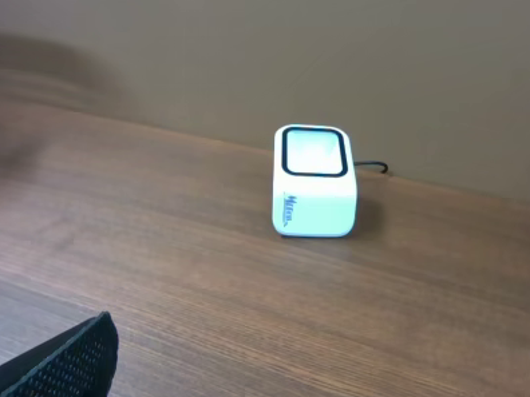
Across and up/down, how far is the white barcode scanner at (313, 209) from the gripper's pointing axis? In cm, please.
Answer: Left by 1.5 centimeters / down by 14.6 centimeters
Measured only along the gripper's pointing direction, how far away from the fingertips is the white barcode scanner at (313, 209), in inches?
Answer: 13.1 inches
